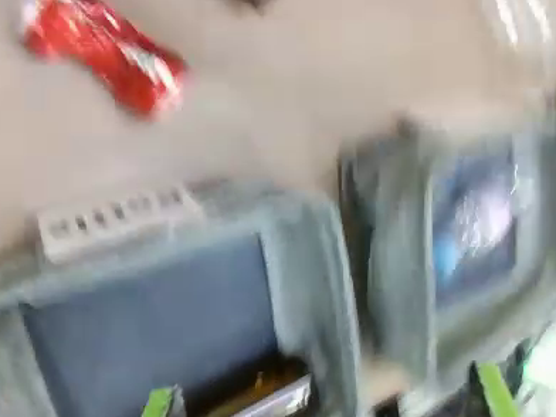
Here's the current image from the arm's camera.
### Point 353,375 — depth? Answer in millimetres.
Roughly 427 millimetres from the viewpoint.

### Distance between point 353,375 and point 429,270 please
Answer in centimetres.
It's about 11.2 centimetres.

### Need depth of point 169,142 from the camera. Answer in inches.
15.9 inches, roughly.

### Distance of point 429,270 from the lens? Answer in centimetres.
It's 40.9 centimetres away.

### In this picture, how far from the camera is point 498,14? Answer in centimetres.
Depth: 58.2 centimetres.

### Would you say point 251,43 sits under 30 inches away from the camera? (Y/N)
Y

